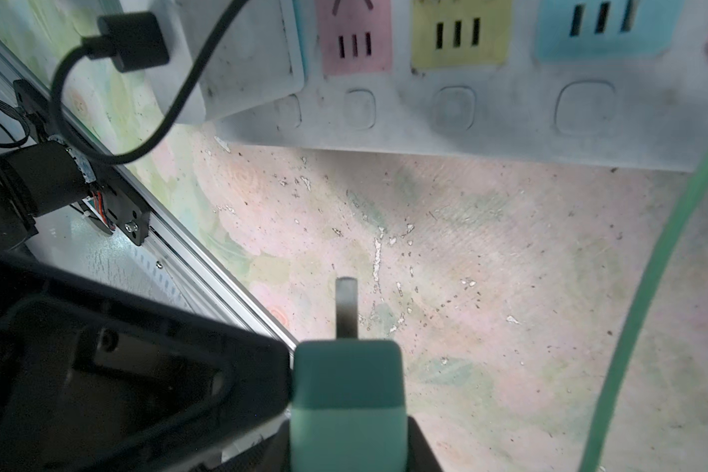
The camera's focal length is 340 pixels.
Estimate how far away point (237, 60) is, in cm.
12.5
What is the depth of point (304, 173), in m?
0.23
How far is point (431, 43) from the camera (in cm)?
12.5
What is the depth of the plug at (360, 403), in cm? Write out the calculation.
Actual span: about 2.5 cm
Edges: (290, 405), (405, 402)
Apparent span = sqrt((405 - 290)^2 + (405 - 402)^2) = 115 px
Depth = focal length * actual span / apparent span = 340 * 2.5 / 115 = 7.4 cm
